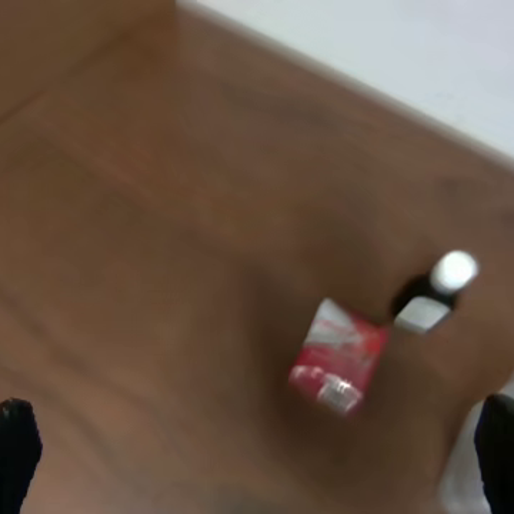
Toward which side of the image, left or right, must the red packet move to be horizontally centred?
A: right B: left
B
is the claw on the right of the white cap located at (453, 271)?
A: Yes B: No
B
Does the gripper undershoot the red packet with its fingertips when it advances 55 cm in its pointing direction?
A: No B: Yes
A
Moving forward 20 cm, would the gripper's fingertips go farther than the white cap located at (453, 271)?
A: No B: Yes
A
